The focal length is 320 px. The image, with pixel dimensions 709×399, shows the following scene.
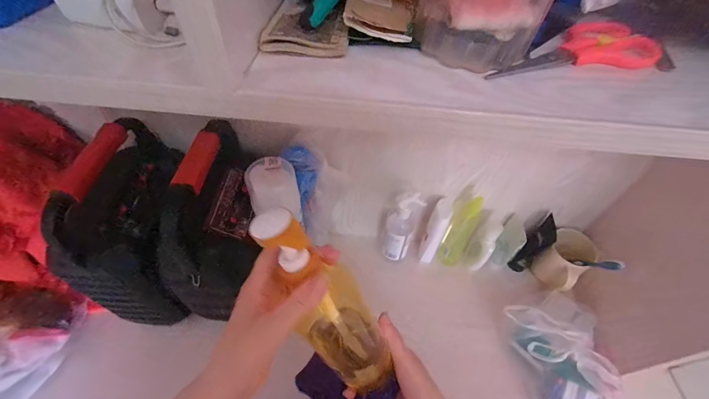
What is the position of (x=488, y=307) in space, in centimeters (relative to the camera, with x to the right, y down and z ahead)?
(27.0, 21.7, 64.1)

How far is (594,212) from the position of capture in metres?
0.60

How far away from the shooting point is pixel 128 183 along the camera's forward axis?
465 millimetres

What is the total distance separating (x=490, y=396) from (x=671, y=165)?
48.2cm

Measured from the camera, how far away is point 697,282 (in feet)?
1.47

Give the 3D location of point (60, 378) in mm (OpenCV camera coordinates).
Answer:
(-549, 334, 596)

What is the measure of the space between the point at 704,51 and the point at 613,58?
0.241ft

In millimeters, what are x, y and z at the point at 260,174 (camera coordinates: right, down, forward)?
(-117, -31, 397)

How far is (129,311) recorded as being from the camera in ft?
1.70

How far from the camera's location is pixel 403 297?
0.72 meters

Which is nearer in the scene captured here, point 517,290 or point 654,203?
point 654,203

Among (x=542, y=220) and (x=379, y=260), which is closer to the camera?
(x=542, y=220)

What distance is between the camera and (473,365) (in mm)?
609

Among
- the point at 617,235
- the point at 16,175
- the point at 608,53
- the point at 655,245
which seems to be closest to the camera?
the point at 608,53

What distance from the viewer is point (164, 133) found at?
54.7 cm

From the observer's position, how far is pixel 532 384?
1.777 ft

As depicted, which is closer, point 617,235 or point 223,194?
point 223,194

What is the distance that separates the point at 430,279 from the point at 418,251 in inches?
2.60

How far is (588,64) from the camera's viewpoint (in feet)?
0.67

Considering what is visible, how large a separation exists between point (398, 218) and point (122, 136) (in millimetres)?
456

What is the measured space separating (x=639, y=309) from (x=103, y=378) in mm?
1004

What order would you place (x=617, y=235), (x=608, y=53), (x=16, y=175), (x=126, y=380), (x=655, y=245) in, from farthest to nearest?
(x=126, y=380), (x=617, y=235), (x=655, y=245), (x=16, y=175), (x=608, y=53)

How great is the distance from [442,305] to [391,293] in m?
0.11
